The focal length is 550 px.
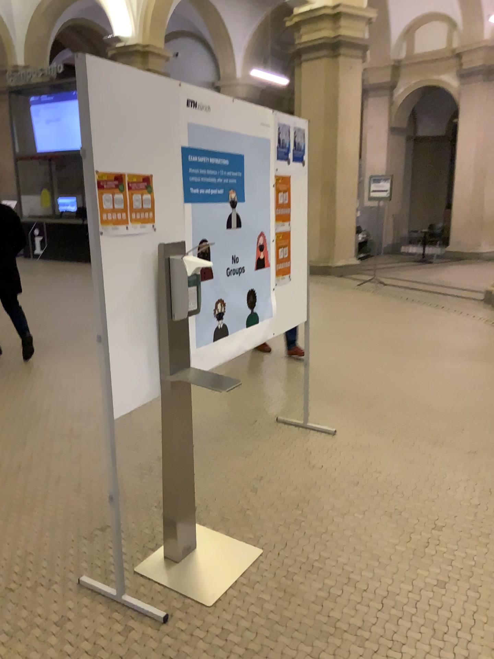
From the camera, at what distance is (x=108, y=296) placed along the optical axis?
1845 millimetres

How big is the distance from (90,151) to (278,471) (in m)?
2.02

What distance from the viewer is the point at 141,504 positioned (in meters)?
2.72

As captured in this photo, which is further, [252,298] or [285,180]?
[285,180]

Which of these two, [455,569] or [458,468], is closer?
[455,569]

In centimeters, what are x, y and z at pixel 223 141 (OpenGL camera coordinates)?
(-10, 80, -244)

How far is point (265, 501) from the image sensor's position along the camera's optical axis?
2754mm

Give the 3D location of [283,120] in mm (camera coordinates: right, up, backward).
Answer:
(200, 1085, -2947)

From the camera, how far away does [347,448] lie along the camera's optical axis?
10.9 ft

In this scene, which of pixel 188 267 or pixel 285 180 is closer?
pixel 188 267

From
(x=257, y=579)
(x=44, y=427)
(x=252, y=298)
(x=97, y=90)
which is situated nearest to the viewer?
(x=97, y=90)

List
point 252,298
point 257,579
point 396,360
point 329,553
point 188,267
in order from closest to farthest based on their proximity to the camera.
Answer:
point 188,267, point 257,579, point 329,553, point 252,298, point 396,360

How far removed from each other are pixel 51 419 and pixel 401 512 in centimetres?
241

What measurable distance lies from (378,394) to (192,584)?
2.44 m

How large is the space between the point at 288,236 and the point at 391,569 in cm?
179

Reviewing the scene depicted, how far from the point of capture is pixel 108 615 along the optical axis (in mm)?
2012

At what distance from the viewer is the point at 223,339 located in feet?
8.58

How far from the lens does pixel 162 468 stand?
2.27 meters

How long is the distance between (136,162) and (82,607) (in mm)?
1656

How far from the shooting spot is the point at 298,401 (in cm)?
406

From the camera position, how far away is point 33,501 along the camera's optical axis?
2.77m

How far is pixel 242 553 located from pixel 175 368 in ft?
2.89

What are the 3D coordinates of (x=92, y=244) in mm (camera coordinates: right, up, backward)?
(-502, 254, -1790)
